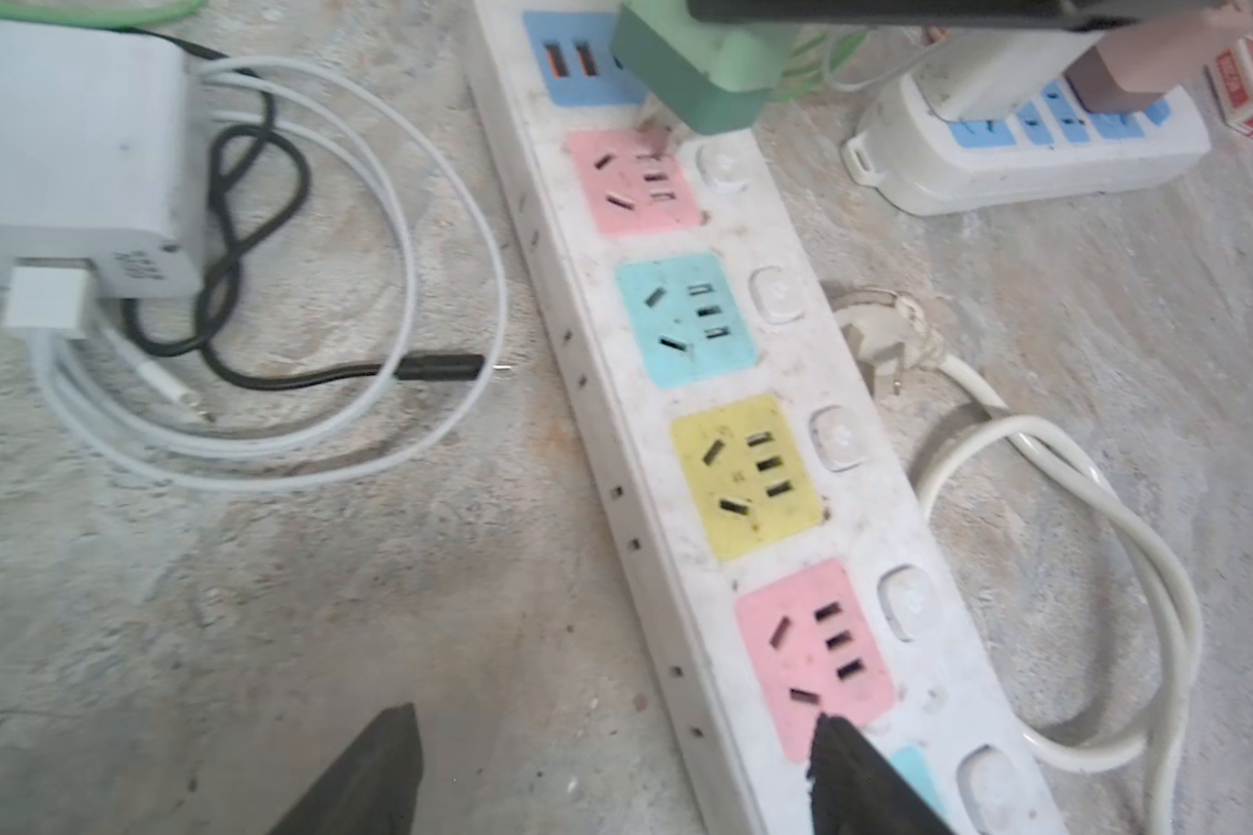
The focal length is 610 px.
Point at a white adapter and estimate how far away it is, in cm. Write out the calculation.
Location: (52, 134)
Endpoints: (41, 260), (61, 27)
Size in pixels = sqrt((61 - 41)**2 + (260 - 27)**2) = 234 px
Real size ~ 5.2 cm
Distance from the camera = focal length * real size / size in pixels = 610 * 5.2 / 234 = 13.6 cm
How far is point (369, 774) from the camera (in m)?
0.077
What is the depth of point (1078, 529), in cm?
22.4
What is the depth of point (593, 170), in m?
0.174
